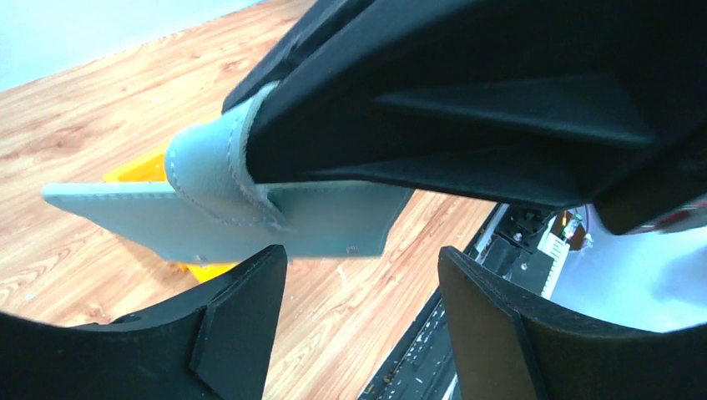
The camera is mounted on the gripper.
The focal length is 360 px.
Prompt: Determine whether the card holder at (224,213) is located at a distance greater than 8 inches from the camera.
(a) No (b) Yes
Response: (a) No

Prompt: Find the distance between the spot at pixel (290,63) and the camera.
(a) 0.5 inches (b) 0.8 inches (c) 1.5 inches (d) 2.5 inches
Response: (d) 2.5 inches

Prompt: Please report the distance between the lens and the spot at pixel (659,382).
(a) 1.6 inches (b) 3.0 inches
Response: (a) 1.6 inches

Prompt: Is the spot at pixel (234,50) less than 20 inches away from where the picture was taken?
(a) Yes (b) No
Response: (b) No

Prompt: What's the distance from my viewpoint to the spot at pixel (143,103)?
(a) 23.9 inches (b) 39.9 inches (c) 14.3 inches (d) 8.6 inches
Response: (a) 23.9 inches

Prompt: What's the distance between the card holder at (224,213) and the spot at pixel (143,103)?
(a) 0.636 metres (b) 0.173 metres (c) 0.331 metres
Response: (a) 0.636 metres

